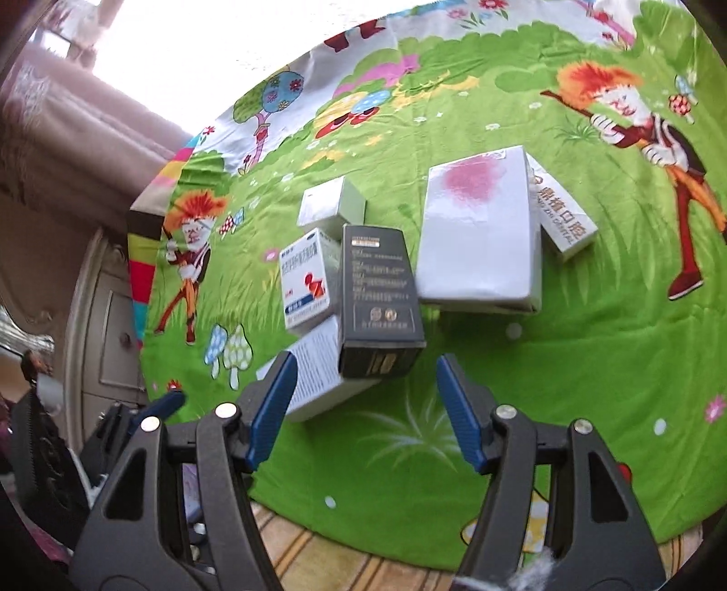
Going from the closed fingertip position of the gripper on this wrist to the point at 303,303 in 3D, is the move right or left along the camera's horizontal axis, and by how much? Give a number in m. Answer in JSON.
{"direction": "left", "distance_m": 0.043}

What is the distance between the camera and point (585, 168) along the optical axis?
145mm

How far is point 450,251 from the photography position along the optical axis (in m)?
0.142

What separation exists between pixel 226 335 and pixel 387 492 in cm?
23.5

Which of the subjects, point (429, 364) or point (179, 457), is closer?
point (179, 457)

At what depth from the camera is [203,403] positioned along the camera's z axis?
10.70 inches

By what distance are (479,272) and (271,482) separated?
238mm

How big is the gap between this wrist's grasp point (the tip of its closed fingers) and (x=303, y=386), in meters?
0.062

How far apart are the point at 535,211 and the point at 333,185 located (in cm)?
15.3

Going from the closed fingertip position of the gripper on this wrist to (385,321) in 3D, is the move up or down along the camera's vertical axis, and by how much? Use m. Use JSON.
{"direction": "up", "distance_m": 0.019}

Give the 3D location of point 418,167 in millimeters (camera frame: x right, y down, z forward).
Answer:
(43, -99, 224)

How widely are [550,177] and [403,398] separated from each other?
0.172 m

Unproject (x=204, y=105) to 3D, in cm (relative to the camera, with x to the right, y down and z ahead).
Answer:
(-36.3, -39.4, 45.0)

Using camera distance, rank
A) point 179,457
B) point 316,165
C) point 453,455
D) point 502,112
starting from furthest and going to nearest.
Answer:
point 316,165 > point 502,112 > point 453,455 > point 179,457

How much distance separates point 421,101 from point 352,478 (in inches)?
14.02

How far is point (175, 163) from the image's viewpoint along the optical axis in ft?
1.360

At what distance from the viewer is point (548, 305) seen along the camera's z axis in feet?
0.454

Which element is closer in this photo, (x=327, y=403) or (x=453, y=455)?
(x=453, y=455)

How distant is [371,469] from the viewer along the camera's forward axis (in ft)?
0.518

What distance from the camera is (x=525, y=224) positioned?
11.6 centimetres

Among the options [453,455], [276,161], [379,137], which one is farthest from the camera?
[276,161]

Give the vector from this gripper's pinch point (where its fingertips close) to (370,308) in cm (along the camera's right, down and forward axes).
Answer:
(0.0, -2.4, 0.0)

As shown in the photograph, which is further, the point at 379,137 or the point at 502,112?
the point at 379,137

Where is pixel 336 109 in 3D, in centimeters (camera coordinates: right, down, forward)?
(-4.5, -24.5, 34.0)

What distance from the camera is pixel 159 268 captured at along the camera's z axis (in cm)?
38.0

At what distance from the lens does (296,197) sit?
29.8cm

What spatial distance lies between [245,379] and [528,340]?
24.4cm
